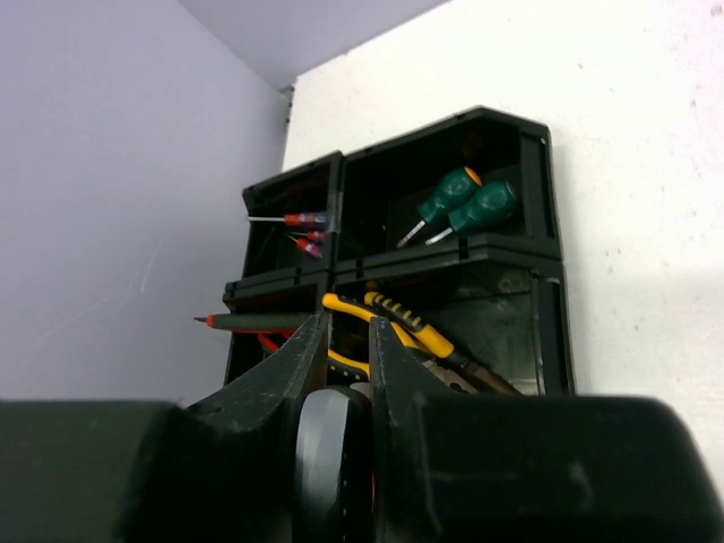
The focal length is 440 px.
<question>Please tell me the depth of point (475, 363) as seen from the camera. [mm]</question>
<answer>approx. 331 millimetres</answer>
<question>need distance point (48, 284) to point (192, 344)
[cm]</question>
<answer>approx. 15.5 centimetres</answer>
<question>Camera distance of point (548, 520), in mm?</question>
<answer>approx. 29 millimetres</answer>
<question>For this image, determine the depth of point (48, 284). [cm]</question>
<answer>approx. 38.5 centimetres</answer>
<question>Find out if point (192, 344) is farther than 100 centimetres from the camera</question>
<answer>no</answer>
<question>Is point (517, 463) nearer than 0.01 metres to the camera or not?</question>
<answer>no</answer>
